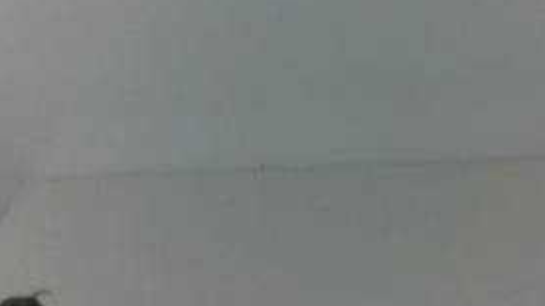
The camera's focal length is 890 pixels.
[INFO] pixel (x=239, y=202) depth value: 61 cm
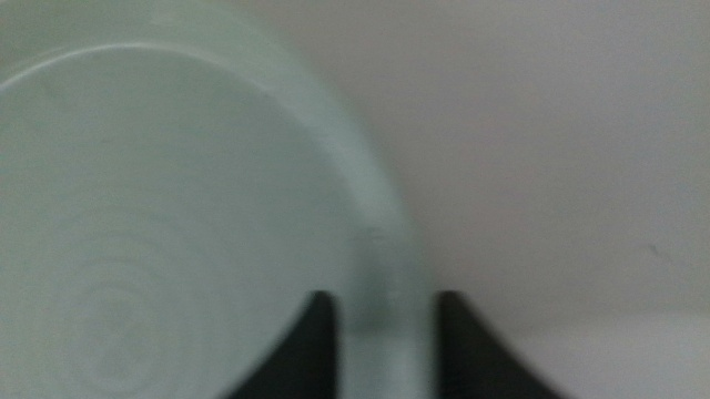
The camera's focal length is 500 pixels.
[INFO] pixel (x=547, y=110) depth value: 12 cm
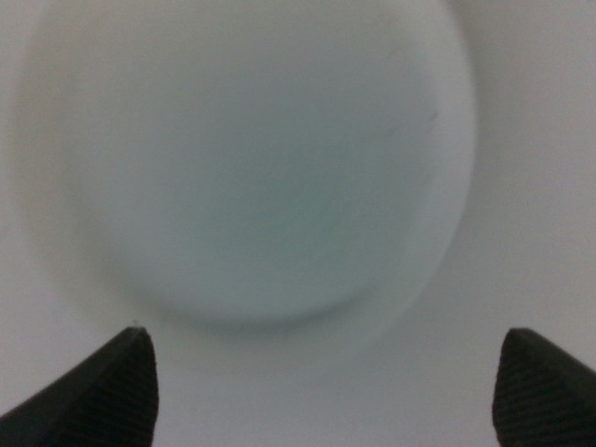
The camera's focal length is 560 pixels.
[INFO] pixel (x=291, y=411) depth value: 24 cm
